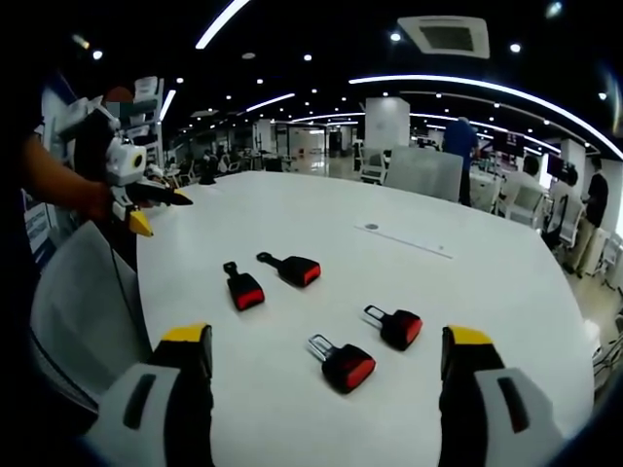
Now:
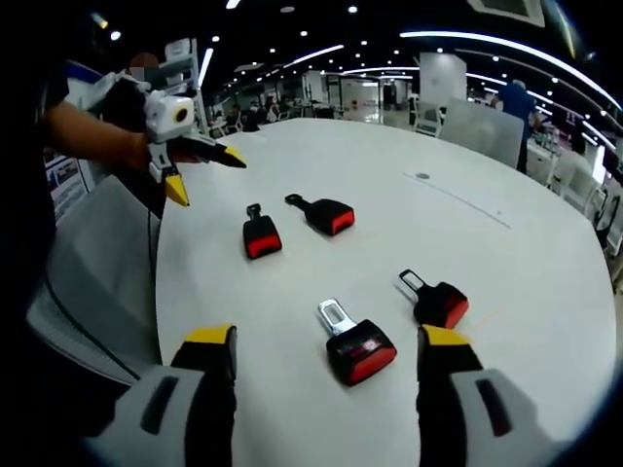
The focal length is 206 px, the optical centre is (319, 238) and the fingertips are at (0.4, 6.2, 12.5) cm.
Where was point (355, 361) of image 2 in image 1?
[348, 372]
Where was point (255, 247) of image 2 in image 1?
[243, 300]
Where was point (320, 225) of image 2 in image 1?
[293, 278]
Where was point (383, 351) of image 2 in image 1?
[366, 363]
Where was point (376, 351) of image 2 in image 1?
[361, 363]
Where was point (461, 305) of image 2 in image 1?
[416, 324]
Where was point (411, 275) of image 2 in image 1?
[373, 309]
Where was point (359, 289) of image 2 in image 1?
[335, 324]
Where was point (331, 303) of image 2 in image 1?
[317, 338]
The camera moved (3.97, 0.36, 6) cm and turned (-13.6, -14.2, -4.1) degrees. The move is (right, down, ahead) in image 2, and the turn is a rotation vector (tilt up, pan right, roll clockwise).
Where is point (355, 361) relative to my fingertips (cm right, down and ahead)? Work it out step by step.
Same point in image 1: (348, 372)
Lens distortion: too large to triangulate
Depth ≈ 13.4 cm
Right of the camera ≈ 2.8 cm
Down from the camera ≈ 9.3 cm
From the fingertips = (right, down, depth) − fingertips = (2.8, 9.3, 13.4) − (0.4, 6.2, 12.5) = (2.4, 3.1, 0.9) cm
Between the fingers? no
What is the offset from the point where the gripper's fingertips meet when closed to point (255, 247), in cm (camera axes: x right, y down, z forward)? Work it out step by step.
Same point in image 1: (243, 300)
Lens distortion: too large to triangulate
Depth ≈ 26.1 cm
Right of the camera ≈ -8.4 cm
Down from the camera ≈ 1.1 cm
From the fingertips = (right, down, depth) − fingertips = (-8.4, 1.1, 26.1) − (0.4, 6.2, 12.5) = (-8.8, -5.1, 13.6) cm
Between the fingers? no
